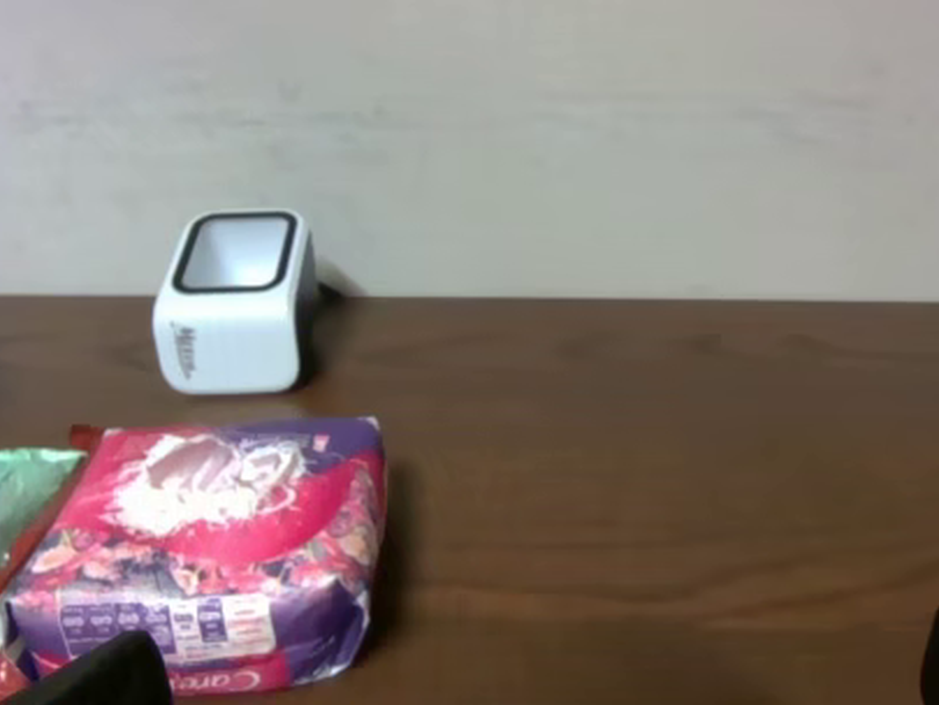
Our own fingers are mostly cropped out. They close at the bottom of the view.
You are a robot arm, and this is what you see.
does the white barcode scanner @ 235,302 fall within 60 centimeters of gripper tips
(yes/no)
Yes.
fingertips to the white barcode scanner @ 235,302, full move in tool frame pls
Left: 18.3 centimeters, down: 5.8 centimeters and forward: 37.5 centimeters.
